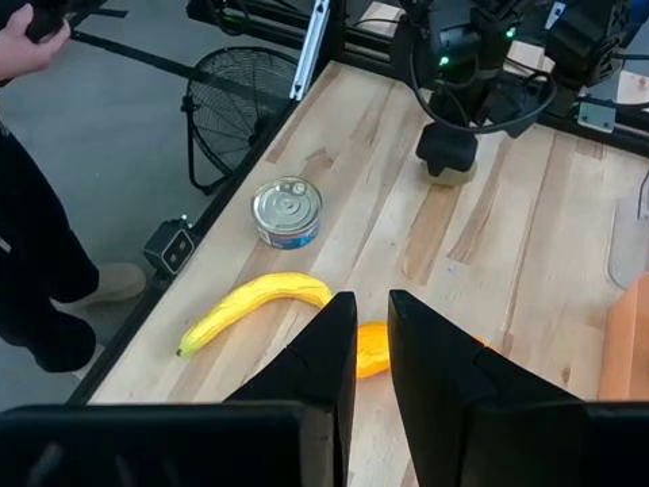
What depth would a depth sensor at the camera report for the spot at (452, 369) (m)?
about 0.067 m
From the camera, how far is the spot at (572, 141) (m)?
about 0.637 m
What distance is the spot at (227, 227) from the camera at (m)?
about 0.562 m
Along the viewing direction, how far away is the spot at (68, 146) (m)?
about 1.733 m
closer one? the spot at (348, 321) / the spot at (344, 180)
the spot at (348, 321)
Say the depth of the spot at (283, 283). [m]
about 0.487 m
